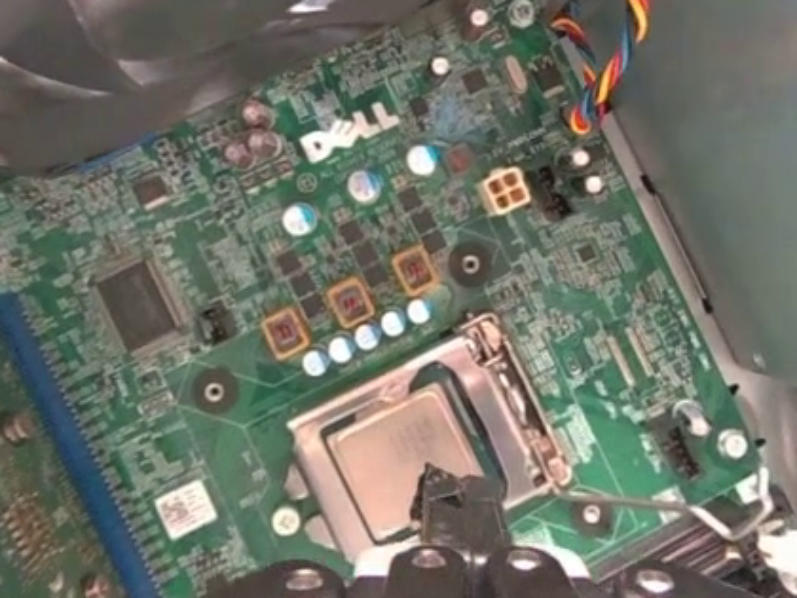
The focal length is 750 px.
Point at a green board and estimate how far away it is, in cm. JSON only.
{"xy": [583, 295], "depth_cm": 20.8}
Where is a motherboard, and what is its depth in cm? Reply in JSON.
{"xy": [196, 352], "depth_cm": 19.8}
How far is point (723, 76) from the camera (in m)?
0.159
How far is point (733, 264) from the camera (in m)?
0.195
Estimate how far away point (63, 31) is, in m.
0.110
